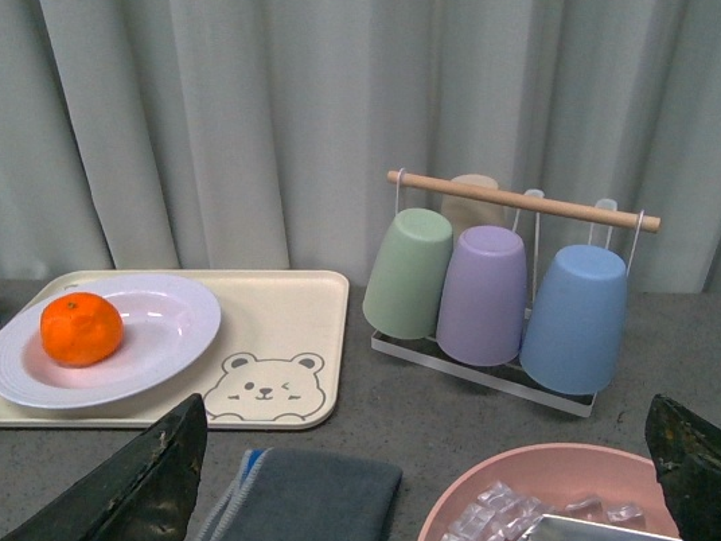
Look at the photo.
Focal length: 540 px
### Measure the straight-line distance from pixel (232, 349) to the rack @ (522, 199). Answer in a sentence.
distance from pixel (232, 349) to the rack @ (522, 199) is roughly 33.3 centimetres

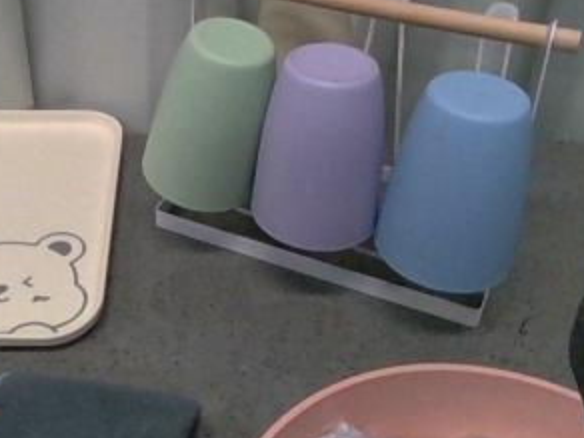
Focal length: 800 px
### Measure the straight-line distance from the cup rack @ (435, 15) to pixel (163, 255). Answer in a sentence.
distance from the cup rack @ (435, 15) to pixel (163, 255) is roughly 23.6 centimetres

